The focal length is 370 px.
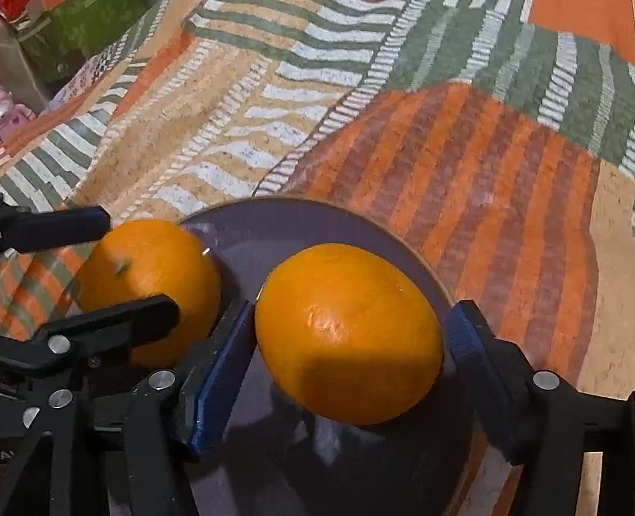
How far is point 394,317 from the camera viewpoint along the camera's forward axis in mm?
101

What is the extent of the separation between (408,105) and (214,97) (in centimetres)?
15.6

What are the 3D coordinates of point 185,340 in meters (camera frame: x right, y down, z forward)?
(-0.056, 0.036, 0.146)

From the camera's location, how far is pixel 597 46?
0.19m

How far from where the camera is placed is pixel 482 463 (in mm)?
114

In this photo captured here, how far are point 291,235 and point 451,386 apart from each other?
0.314ft

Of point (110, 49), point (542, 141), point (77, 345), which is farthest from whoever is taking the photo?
point (110, 49)

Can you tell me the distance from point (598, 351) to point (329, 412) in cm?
11.7

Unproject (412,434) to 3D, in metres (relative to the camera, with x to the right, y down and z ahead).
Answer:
(0.033, 0.064, 0.119)

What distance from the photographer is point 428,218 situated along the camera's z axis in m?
0.19

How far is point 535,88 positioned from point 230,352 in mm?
231

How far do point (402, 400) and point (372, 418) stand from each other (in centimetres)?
1.1

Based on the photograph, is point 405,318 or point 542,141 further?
point 542,141

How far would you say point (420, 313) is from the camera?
106mm

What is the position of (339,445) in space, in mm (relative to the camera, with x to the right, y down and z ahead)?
(7, 73, 131)

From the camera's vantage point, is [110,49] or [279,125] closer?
[279,125]

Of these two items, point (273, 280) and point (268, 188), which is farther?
point (268, 188)

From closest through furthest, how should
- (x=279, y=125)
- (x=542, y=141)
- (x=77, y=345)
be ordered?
(x=77, y=345)
(x=542, y=141)
(x=279, y=125)

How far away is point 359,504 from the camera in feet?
0.38

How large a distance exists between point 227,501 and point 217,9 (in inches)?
15.08

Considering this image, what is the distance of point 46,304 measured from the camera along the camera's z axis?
0.21m

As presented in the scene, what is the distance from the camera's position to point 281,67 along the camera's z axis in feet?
0.91

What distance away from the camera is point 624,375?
11.2 cm
